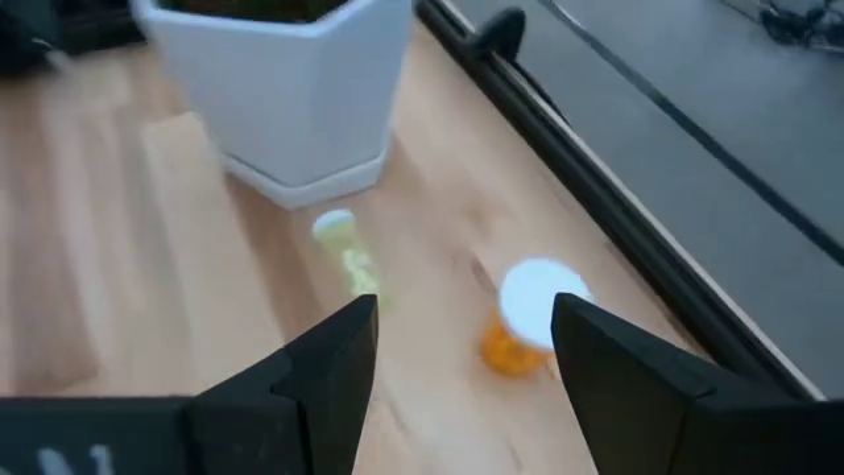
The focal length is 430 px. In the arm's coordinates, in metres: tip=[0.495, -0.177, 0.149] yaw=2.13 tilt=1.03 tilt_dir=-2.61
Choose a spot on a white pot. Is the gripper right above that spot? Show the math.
White pot: pixel (288, 85)
Spot straight below the gripper: (432, 447)
Error right in the picture ≈ -0.080 m
Error up in the picture ≈ 0.135 m
Picture right, in the arm's axes = (cos(yaw), sin(yaw)) = (cos(2.13), sin(2.13)) = (-0.531, 0.848)
Picture up, in the arm's axes = (-sin(yaw), cos(yaw)) = (-0.848, -0.531)
Move = error right · picture right + error up · picture up = -0.080 · (-0.531, 0.848) + 0.135 · (-0.848, -0.531) = (-0.072, -0.140) m
Goal = tip + move = (0.495, -0.177) + (-0.072, -0.140) = (0.423, -0.317) m
Distance to move = √((-0.072)² + (-0.140)²) = 0.157 m
Lined up (within 0.02 m)? 0.157 ≥ 0.02, so no
